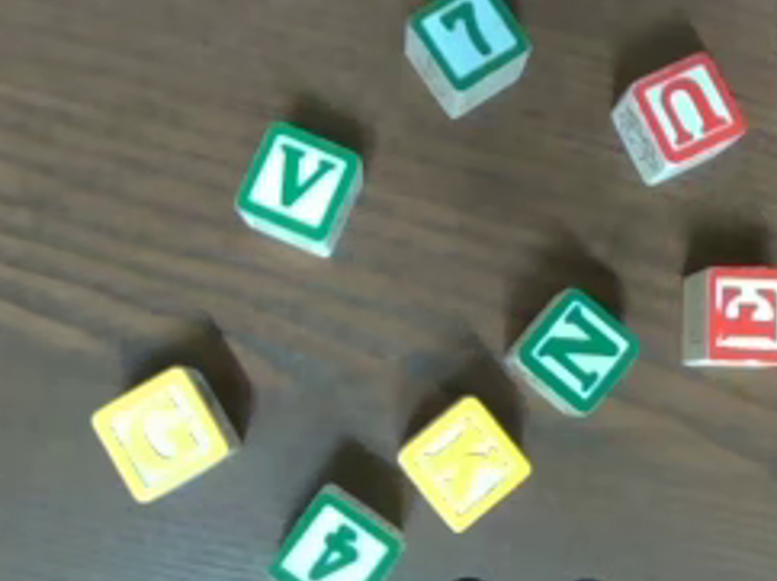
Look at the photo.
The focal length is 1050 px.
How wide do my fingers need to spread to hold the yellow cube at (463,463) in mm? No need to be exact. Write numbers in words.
Thirty millimetres
